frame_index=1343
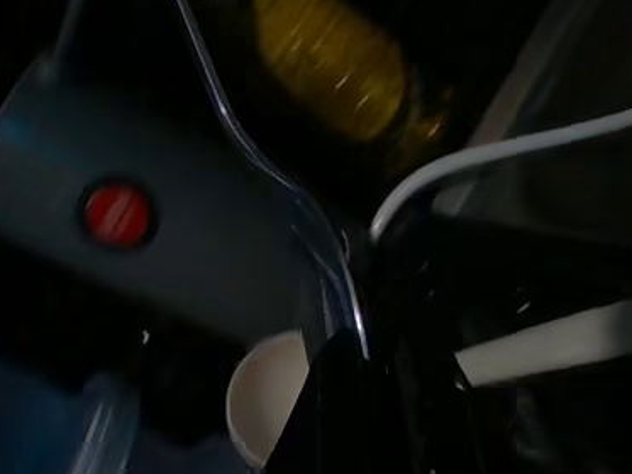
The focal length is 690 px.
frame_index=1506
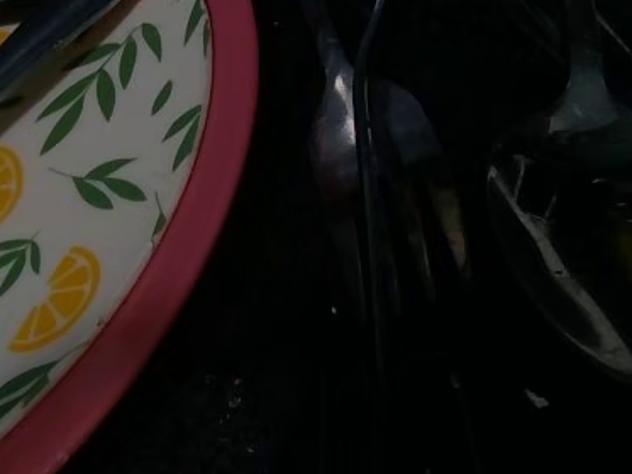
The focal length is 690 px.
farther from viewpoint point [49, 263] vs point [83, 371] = point [49, 263]
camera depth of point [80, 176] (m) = 0.12
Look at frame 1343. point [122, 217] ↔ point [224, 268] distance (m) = 0.07
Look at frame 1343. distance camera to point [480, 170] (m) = 0.44
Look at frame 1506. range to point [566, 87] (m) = 0.14
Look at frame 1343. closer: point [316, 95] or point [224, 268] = point [224, 268]
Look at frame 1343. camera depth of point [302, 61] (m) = 0.47
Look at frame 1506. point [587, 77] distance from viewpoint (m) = 0.14
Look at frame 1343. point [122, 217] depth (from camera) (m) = 0.38
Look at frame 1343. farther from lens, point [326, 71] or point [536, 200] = point [326, 71]
